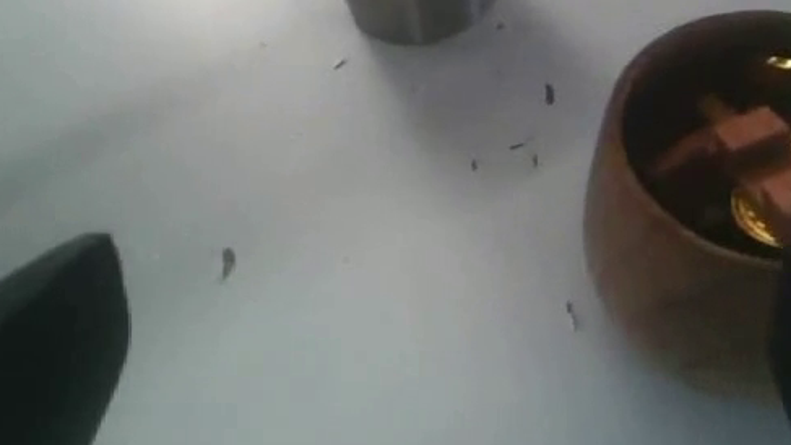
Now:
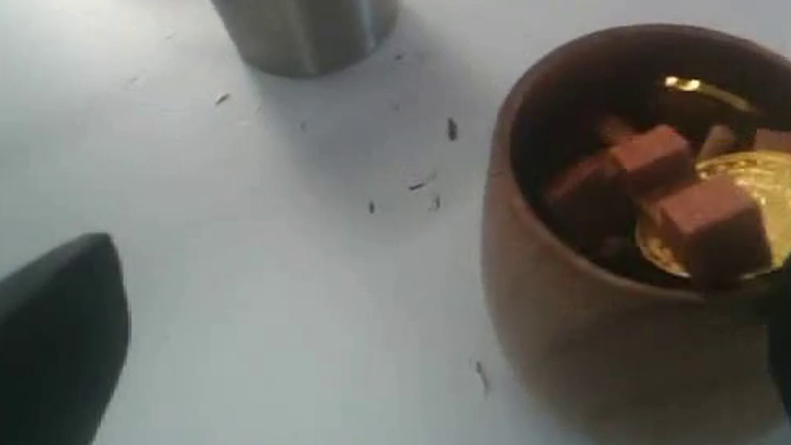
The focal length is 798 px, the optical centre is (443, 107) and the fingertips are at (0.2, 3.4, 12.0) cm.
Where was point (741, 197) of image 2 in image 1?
out of view
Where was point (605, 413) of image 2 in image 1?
[700, 362]
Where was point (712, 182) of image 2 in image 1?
out of view
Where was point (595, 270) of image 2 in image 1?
[699, 241]
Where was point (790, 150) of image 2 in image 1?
out of view
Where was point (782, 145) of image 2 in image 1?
out of view
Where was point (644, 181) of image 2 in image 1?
[745, 160]
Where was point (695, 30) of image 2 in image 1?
out of view
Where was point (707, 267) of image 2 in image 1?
out of view
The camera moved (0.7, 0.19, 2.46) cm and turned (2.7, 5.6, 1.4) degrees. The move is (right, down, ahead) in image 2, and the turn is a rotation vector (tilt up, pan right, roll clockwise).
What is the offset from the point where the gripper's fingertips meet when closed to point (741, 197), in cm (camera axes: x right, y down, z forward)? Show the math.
Same point in image 1: out of view, so can't triangulate
Depth by eye ≈ 12.6 cm
Right of the camera = (x - centre x) × depth / focal length = (741 - 443) × 12.6 / 798 = 4.7 cm
Down from the camera = (y - centre y) × depth / focal length = (197 - 107) × 12.6 / 798 = 1.4 cm
Offset = (right, down, depth) - fingertips = (4.7, 1.4, 12.6) - (0.2, 3.4, 12.0) = (4.5, -2.0, 0.6) cm
Between the fingers? maybe
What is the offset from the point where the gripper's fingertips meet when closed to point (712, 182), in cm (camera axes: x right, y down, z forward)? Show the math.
Same point in image 1: out of view, so can't triangulate
Depth by eye ≈ 13.0 cm
Right of the camera = (x - centre x) × depth / focal length = (712 - 443) × 13.0 / 798 = 4.4 cm
Down from the camera = (y - centre y) × depth / focal length = (182 - 107) × 13.0 / 798 = 1.2 cm
Offset = (right, down, depth) - fingertips = (4.4, 1.2, 13.0) - (0.2, 3.4, 12.0) = (4.2, -2.2, 1.0) cm
Between the fingers? no
